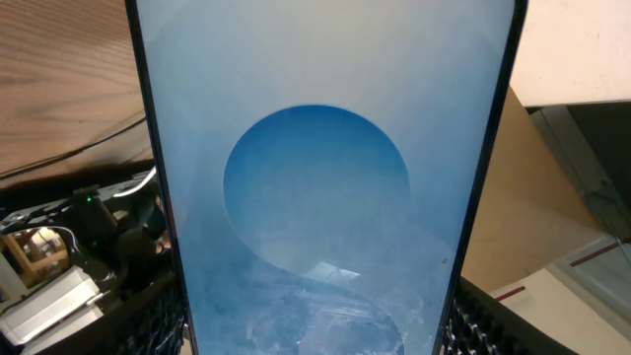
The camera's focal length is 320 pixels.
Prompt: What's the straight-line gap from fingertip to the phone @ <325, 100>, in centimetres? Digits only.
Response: 5.7

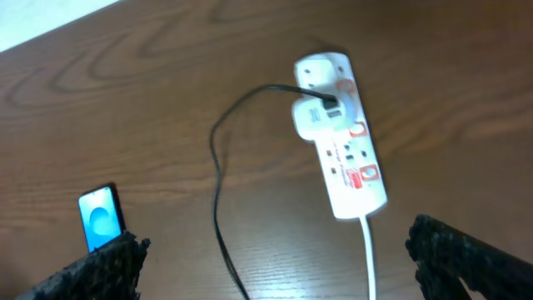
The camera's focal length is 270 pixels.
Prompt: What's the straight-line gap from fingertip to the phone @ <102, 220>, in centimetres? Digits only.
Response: 43.9

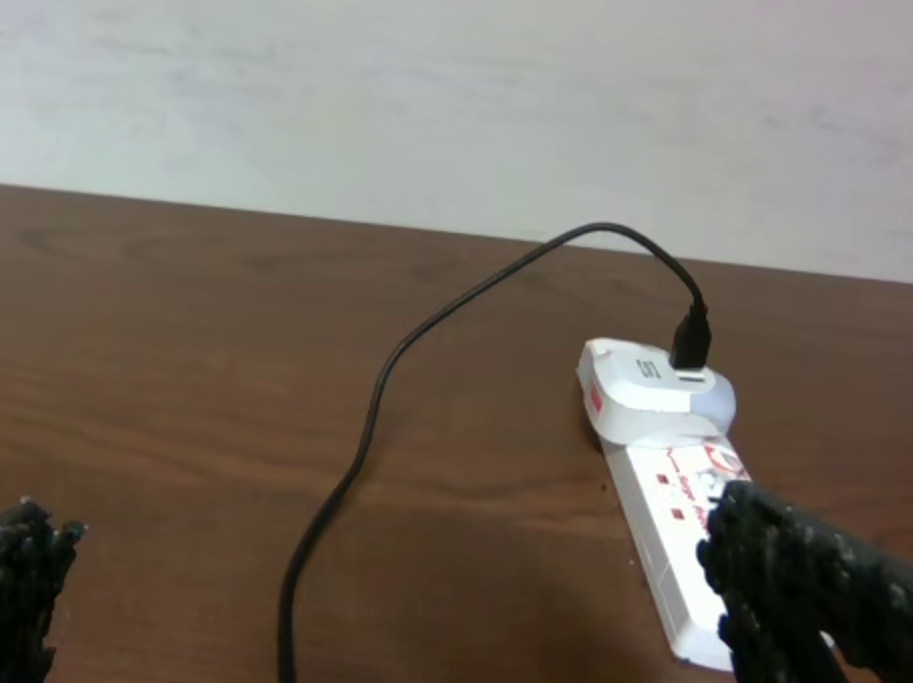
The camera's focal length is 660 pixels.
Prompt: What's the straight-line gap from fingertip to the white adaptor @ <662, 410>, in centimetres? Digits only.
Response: 27.2

